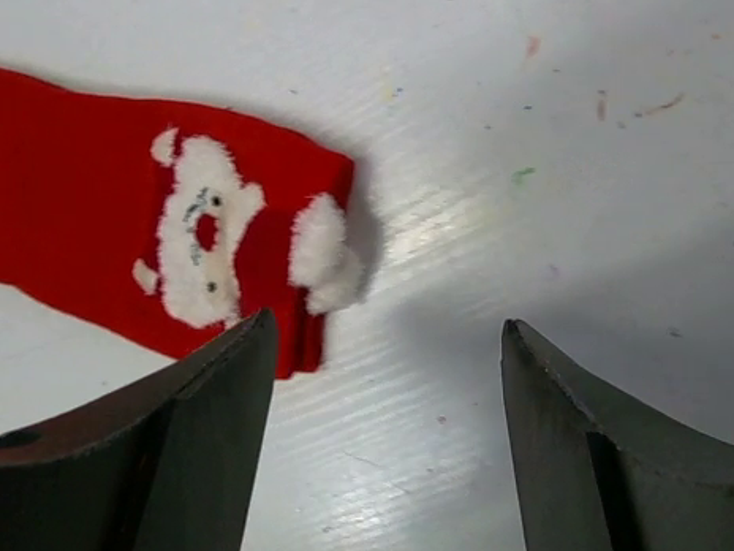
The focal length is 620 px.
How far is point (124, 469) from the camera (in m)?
0.073
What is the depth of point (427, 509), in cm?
19.7
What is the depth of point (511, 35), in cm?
18.7
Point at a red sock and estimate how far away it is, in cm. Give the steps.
Pixel: (158, 220)
Opposite edges: (102, 325), (146, 99)
Apparent size = √((146 - 102)² + (325 - 99)²) = 230 px
Actual size ≈ 8.2 cm
Depth = focal length · actual size / apparent size = 620 · 8.2 / 230 = 22.1 cm
